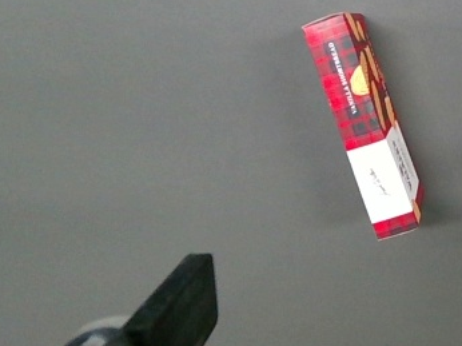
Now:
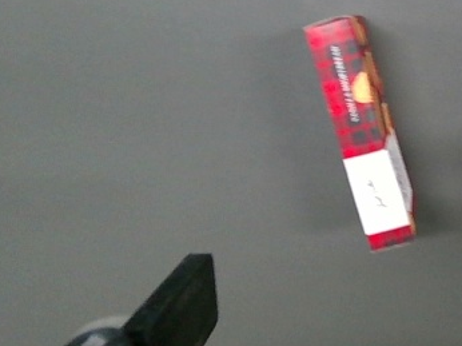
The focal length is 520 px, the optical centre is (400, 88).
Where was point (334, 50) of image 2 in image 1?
[331, 46]
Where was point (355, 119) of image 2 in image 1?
[355, 111]
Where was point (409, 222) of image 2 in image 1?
[413, 209]
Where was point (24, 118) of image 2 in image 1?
[54, 129]
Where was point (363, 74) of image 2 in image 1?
[360, 67]
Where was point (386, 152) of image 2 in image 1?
[387, 143]
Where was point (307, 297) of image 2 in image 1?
[325, 289]
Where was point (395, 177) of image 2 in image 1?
[397, 166]
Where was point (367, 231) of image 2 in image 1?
[373, 220]
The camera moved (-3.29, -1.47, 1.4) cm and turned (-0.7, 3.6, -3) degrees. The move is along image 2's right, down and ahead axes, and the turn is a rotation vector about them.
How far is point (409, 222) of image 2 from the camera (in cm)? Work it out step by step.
Same point in image 1: (413, 209)
Lens distortion: small
Without the rotation = (413, 209) rotated by (0.7, -3.6, 3) degrees = (374, 202)
Shift in x = 374 - 409 = -35 px
Pixels from centre = 374 - 400 = -26 px
Depth = (focal length · move right - pixels from centre · move ahead) / shift = (520 · (-3.29) - (-26) · 1.4) / (-35) = (-1710.8 - (-36.4)) / (-35) = -1674.4 / (-35) = 47.8 cm
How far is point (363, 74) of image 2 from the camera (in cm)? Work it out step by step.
Same point in image 1: (360, 67)
Lens distortion: small
Without the rotation = (360, 67) rotated by (0.7, -3.6, 3) degrees = (328, 58)
Shift in x = 328 - 363 = -35 px
Pixels from centre = 328 - 400 = -72 px
Depth = (focal length · move right - pixels from centre · move ahead) / shift = (520 · (-3.29) - (-72) · 1.4) / (-35) = (-1710.8 - (-100.8)) / (-35) = -1610 / (-35) = 46.0 cm
